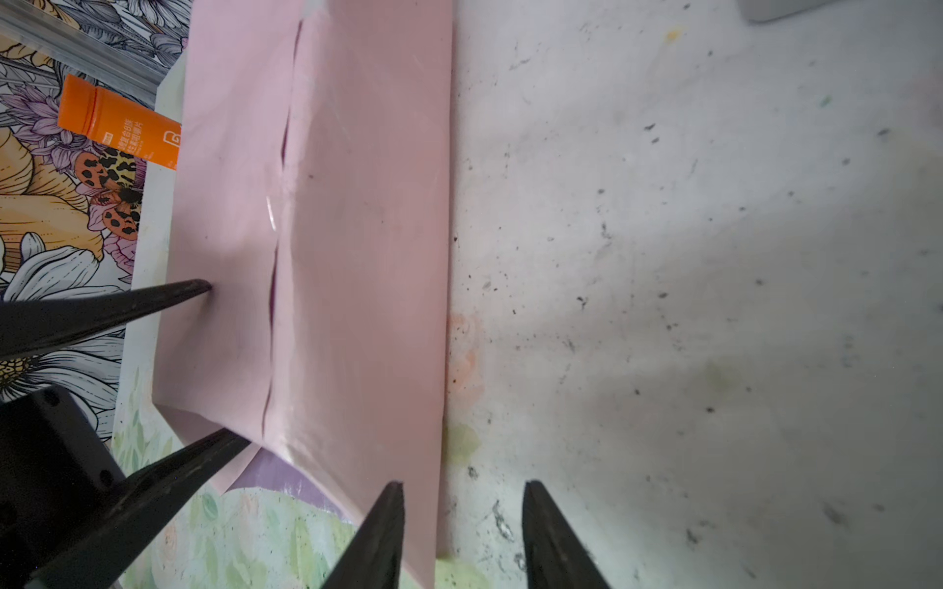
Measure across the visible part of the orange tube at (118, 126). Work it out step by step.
Real size ~ 5.1 cm
Opposite edges: (110, 147), (130, 101)
Apparent size = sqrt((130 - 110)**2 + (147 - 101)**2) = 50 px
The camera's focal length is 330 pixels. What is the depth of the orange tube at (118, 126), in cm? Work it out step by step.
Depth = focal length * real size / apparent size = 330 * 5.1 / 50 = 33.7 cm
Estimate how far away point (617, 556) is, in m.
0.11
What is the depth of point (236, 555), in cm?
25.9
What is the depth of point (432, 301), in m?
0.15
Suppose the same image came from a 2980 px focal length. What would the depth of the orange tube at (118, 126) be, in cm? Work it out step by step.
Depth = focal length * real size / apparent size = 2980 * 5.1 / 50 = 304.0 cm
